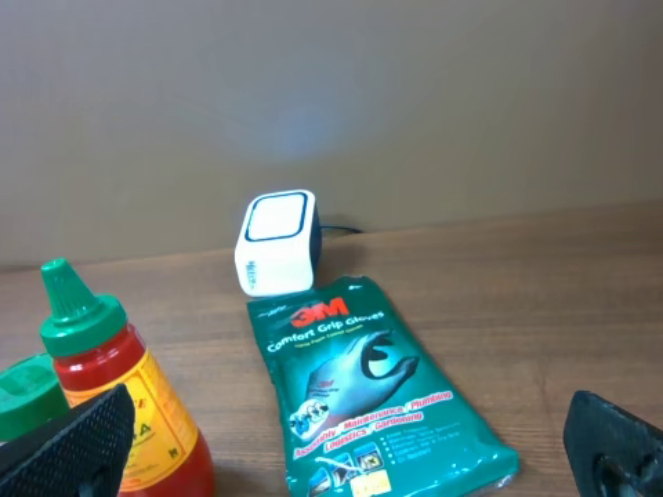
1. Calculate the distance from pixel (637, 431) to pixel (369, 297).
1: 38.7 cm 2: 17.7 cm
1
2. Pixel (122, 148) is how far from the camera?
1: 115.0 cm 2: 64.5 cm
2
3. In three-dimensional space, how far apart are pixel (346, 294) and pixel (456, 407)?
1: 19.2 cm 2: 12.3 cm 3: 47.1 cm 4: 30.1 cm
1
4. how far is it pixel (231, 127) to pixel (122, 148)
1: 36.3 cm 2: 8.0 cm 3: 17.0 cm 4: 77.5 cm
3
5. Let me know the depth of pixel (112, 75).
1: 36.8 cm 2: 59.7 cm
2
